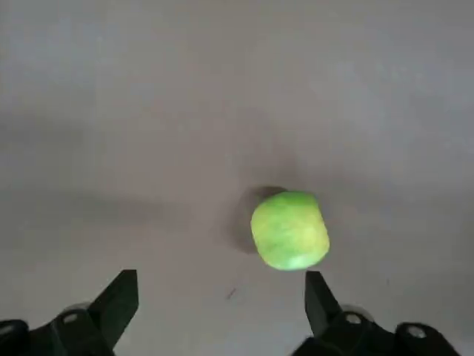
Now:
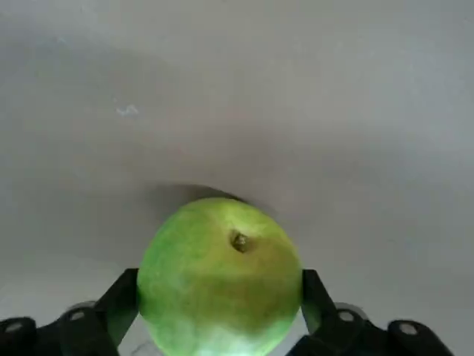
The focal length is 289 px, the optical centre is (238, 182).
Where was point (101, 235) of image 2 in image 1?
[208, 223]
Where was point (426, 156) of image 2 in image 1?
[374, 163]
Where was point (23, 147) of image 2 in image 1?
[172, 179]
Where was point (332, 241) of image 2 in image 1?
[332, 214]
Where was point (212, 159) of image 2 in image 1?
[266, 175]
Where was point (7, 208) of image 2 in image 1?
[160, 212]
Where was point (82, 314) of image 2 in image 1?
on the gripper
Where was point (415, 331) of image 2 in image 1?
on the gripper
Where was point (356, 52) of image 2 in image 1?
[330, 117]
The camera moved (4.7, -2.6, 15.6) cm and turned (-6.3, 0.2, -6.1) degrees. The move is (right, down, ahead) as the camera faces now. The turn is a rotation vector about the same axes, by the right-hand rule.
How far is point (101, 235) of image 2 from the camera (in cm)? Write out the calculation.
In image 1: (208, 223)
Lens distortion: small
With the camera's turn undone = (208, 223) rotated by (6.3, -0.2, 6.1) degrees = (205, 188)
Shift in x = 205 − 101 = 104 px
Pixels from centre = 205 − 238 = -33 px
Depth = (focal length × move right − pixels from centre × move ahead) / shift = (289 × 4.7 − (-33) × 15.6) / 104 = (1358.3 − (-514.8)) / 104 = 1873.1 / 104 = 18.0 cm
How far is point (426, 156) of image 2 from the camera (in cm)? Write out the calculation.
In image 1: (374, 163)
Lens distortion: small
With the camera's turn undone = (374, 163) rotated by (6.3, -0.2, 6.1) degrees = (377, 146)
Shift in x = 377 − 426 = -49 px
Pixels from centre = 377 − 238 = 139 px
Depth = (focal length × move right − pixels from centre × move ahead) / shift = (289 × 4.7 − 139 × 15.6) / (-49) = (1358.3 − 2168.4) / (-49) = -810.1 / (-49) = 16.5 cm
